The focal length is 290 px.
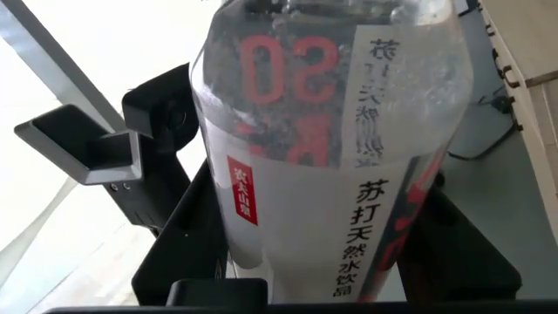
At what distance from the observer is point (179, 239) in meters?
0.077
